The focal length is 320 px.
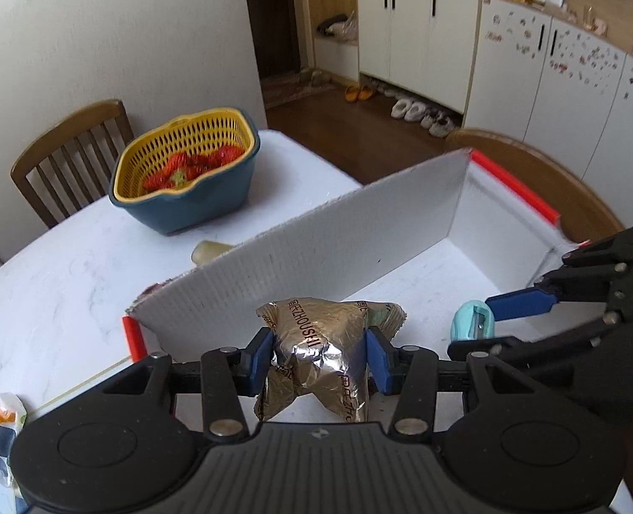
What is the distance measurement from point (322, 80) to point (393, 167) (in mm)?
1392

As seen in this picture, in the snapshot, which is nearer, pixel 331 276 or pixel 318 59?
pixel 331 276

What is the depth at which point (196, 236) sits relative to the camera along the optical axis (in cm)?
34.4

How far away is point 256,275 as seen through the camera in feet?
0.655

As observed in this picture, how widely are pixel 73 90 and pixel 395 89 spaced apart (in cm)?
215.7

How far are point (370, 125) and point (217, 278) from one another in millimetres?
2066

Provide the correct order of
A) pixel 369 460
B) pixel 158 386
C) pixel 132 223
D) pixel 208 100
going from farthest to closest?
pixel 208 100
pixel 132 223
pixel 158 386
pixel 369 460

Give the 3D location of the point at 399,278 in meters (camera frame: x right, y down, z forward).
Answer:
(0.077, 0.020, 0.286)

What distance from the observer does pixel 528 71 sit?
3.754ft

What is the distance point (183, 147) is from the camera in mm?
398

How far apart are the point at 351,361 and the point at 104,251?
36.0 cm

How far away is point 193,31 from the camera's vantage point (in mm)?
825

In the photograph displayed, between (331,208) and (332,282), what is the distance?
7.3cm

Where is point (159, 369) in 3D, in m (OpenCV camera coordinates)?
(-0.048, 0.034, 0.084)

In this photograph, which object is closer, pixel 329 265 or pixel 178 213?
pixel 329 265

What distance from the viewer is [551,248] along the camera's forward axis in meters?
0.194

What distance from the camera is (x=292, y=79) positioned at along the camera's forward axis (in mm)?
2581

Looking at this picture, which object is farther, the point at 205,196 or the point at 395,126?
the point at 395,126

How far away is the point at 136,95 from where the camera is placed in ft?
2.822

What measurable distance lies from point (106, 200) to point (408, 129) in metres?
1.953

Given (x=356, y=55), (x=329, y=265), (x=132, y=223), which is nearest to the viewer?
(x=329, y=265)

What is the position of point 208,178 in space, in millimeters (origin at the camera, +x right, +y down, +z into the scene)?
(-103, -75, 284)

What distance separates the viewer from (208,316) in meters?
0.196
